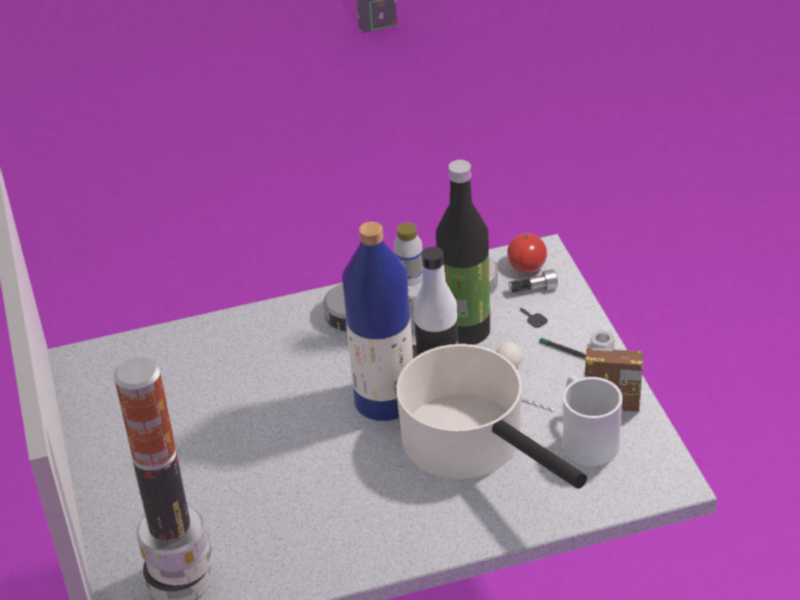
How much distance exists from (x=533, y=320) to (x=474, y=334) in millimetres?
103

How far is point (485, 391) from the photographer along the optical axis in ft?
7.550

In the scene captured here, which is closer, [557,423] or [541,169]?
[557,423]

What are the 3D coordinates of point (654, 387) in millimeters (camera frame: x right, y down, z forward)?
(522, 180, 3320)

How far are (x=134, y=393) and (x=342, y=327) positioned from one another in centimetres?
64.0

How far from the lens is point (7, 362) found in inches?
137.16

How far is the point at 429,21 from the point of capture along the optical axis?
14.663 feet

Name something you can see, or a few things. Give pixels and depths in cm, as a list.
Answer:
- bolt (535, 282): 247.0 cm
- mug (591, 420): 214.7 cm

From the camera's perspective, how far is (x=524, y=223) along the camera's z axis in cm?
375.8

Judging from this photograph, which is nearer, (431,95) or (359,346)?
(359,346)

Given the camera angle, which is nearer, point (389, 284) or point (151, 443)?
point (151, 443)

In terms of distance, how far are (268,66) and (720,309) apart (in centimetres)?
149.0

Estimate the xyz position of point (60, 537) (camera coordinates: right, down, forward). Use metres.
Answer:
(-0.385, 0.269, 1.833)

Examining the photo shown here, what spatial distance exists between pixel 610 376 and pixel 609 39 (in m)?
2.274

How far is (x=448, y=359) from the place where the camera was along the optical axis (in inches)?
89.55

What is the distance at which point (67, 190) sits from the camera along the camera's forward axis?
395.3cm

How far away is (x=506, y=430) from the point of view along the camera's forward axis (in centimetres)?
212.5

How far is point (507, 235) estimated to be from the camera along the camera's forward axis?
3.728 metres
